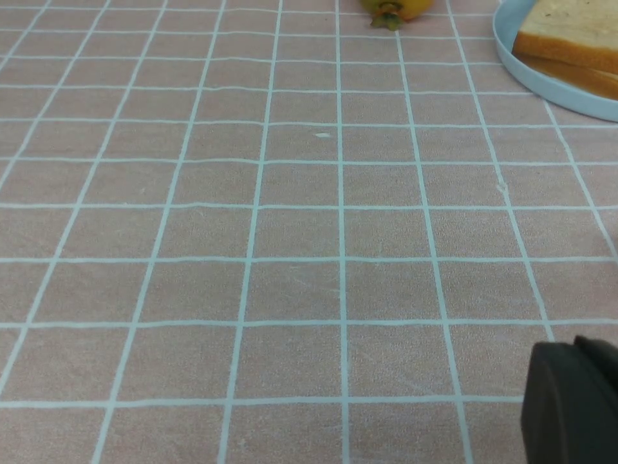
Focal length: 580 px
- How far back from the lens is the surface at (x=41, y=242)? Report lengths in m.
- 0.288m
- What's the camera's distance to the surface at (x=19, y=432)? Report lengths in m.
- 0.220m
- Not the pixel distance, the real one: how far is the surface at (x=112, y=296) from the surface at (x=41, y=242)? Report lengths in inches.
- 2.0in
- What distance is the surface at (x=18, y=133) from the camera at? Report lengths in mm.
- 349mm
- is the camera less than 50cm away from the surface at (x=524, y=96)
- yep
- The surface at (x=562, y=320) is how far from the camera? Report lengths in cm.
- 26.2cm
